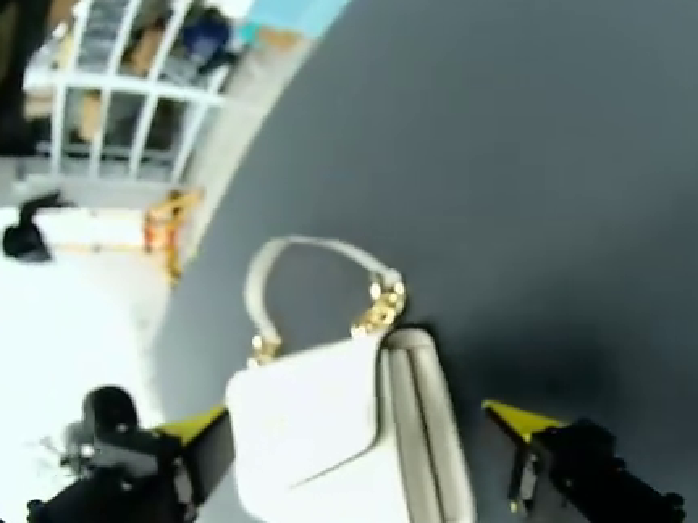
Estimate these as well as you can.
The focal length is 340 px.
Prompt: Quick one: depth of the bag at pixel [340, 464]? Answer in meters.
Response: about 0.154 metres

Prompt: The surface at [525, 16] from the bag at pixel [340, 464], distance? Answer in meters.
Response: about 0.268 metres

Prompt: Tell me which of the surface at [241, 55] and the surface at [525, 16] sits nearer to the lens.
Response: the surface at [525, 16]

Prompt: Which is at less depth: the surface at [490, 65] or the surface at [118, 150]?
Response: the surface at [490, 65]

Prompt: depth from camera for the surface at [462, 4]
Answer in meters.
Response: about 0.172 metres

